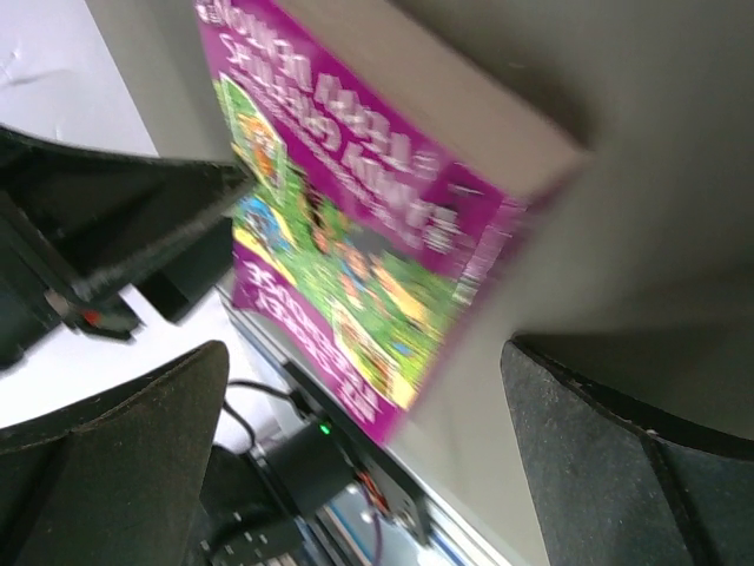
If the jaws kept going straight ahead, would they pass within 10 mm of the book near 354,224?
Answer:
No.
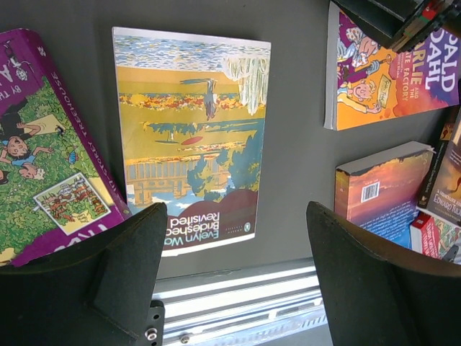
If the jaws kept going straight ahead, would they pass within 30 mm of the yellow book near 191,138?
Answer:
No.
